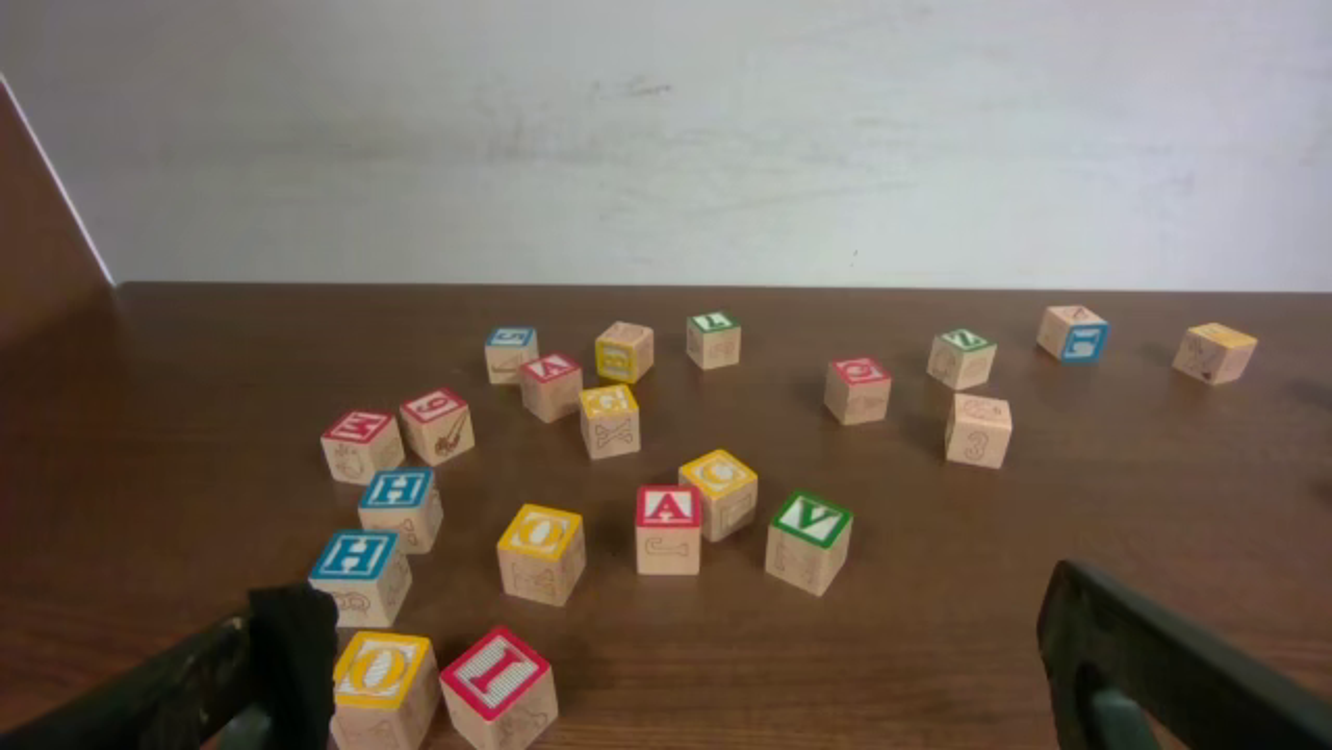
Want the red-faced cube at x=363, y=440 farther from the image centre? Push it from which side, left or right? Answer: right
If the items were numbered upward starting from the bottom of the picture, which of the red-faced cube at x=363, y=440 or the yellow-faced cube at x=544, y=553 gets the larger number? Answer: the red-faced cube
